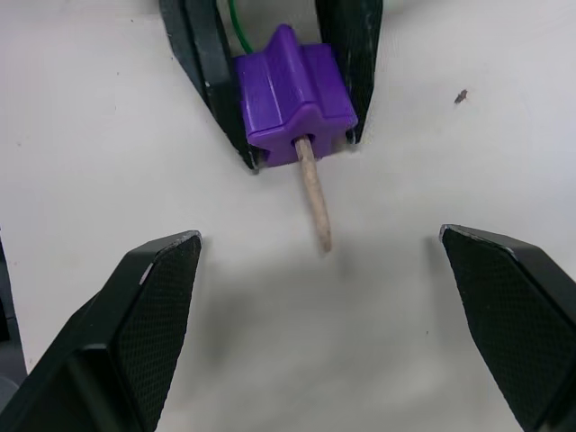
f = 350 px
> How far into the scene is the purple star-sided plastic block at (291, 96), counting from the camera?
Around 9.6 centimetres
